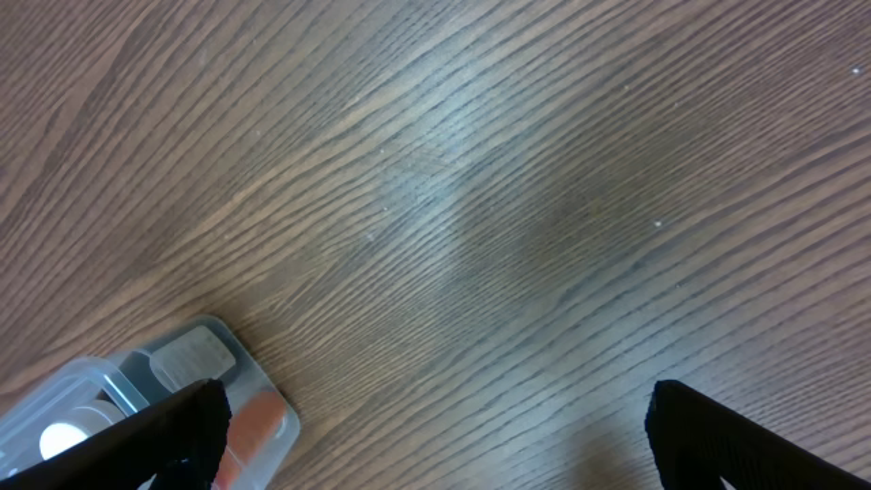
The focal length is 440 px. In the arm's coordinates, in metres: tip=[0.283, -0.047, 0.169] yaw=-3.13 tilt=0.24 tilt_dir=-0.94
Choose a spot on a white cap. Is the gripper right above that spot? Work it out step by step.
White cap: pixel (98, 414)
Going straight down, the gripper lands at: (476, 233)
Gap right in the picture: about -0.180 m
Gap up in the picture: about -0.078 m
Picture right, in the arm's axes = (cos(yaw), sin(yaw)) = (cos(-3.13), sin(-3.13)) = (-1.000, -0.012)
Picture up, in the arm's axes = (-sin(yaw), cos(yaw)) = (0.012, -1.000)
Move = gap right * picture right + gap up * picture up = -0.180 * (-1.000, -0.012) + (-0.078) * (0.012, -1.000) = (0.179, 0.080) m
Goal = tip + move = (0.283, -0.047) + (0.179, 0.080) = (0.462, 0.033) m
Distance to move = sqrt(0.179^2 + 0.080^2) = 0.196 m
Lined up (within 0.02 m)? 0.196 >= 0.02, so no
